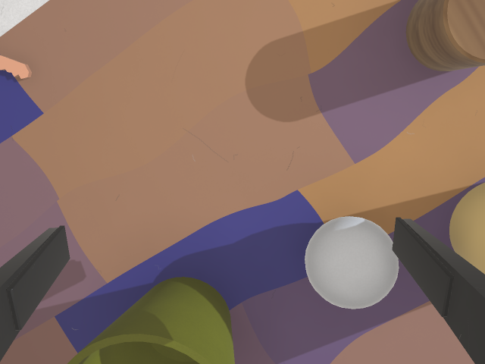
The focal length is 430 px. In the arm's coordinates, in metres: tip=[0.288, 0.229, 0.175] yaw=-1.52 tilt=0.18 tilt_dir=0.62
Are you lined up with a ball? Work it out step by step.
Ball: at (352, 262)
Spot straight below the gripper: (248, 182)
Error right in the image ≈ 0.045 m
Error up in the image ≈ -0.027 m
Image right, in the arm's axes = (cos(yaw), sin(yaw)) = (cos(-1.52), sin(-1.52)) = (0.051, -0.999)
Image up, in the arm's axes = (-sin(yaw), cos(yaw)) = (0.999, 0.051)
Move = error right × image right + error up × image up = 0.045 × (0.051, -0.999) + (-0.027) × (0.999, 0.051) = (-0.025, -0.046) m
New position = tip + move = (0.288, 0.229) + (-0.025, -0.046) = (0.263, 0.183) m
Length of the move = √((-0.025)² + (-0.046)²) = 0.052 m
Lined up (within 0.02 m)? 0.052 ≥ 0.02, so no
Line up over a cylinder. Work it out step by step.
Cylinder: at (447, 33)
Spot straight below the gripper: (248, 182)
Error right in the image ≈ 0.075 m
Error up in the image ≈ 0.063 m
Image right, in the arm's axes = (cos(yaw), sin(yaw)) = (cos(-1.52), sin(-1.52)) = (0.051, -0.999)
Image up, in the arm's axes = (-sin(yaw), cos(yaw)) = (0.999, 0.051)
Move = error right × image right + error up × image up = 0.075 × (0.051, -0.999) + 0.063 × (0.999, 0.051) = (0.067, -0.072) m
New position = tip + move = (0.288, 0.229) + (0.067, -0.072) = (0.355, 0.157) m
Length of the move = √(0.067² + (-0.072)²) = 0.098 m
Lined up before the move (within 0.02 m)? 0.098 ≥ 0.02, so no
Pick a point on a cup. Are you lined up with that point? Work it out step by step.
Cup: at (170, 323)
Spot straight below the gripper: (248, 182)
Error right in the image ≈ -0.028 m
Error up in the image ≈ -0.044 m
Image right, in the arm's axes = (cos(yaw), sin(yaw)) = (cos(-1.52), sin(-1.52)) = (0.051, -0.999)
Image up, in the arm's axes = (-sin(yaw), cos(yaw)) = (0.999, 0.051)
Move = error right × image right + error up × image up = -0.028 × (0.051, -0.999) + (-0.044) × (0.999, 0.051) = (-0.045, 0.026) m
New position = tip + move = (0.288, 0.229) + (-0.045, 0.026) = (0.243, 0.255) m
Length of the move = √((-0.045)² + 0.026²) = 0.052 m
Lined up (within 0.02 m)? 0.052 ≥ 0.02, so no
